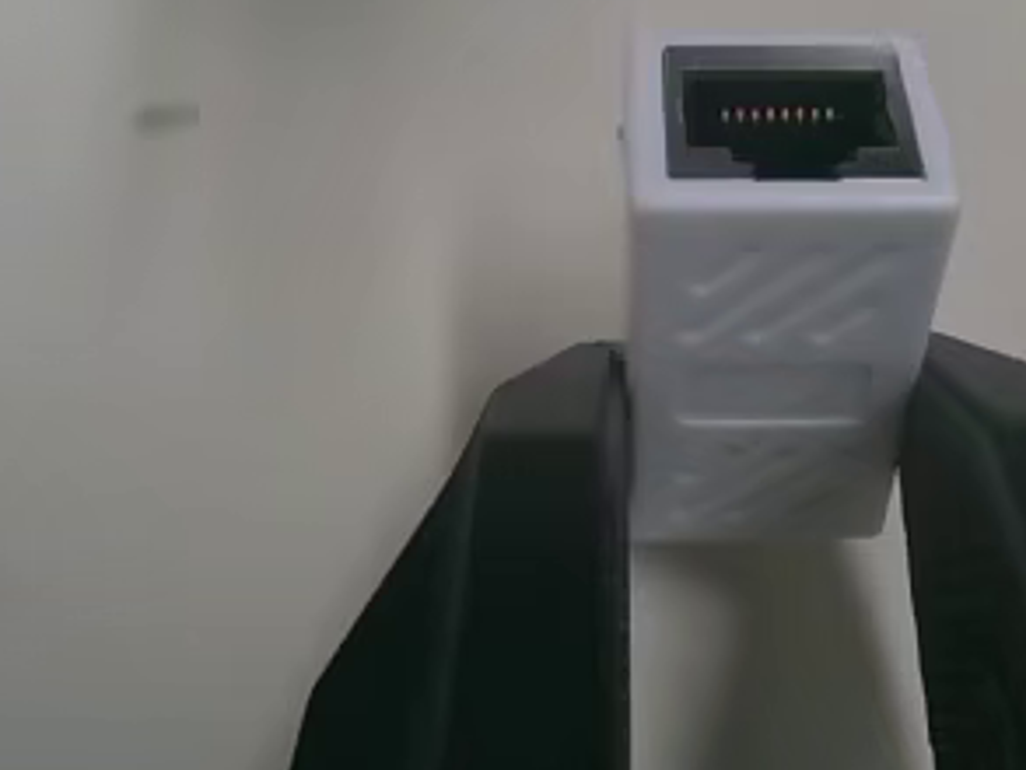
Q1. Could you tell me how long the white coupler at (772, 271) is in the real world? Measure in millimeters.
A1. Around 36 mm

Q2. How much is the width of the white coupler at (772, 271)? Measure in millimeters.
A2. Around 19 mm

Q3. How far is the white coupler at (772, 271) from where the picture was taken? Measure in millimeters.
A3. Around 85 mm

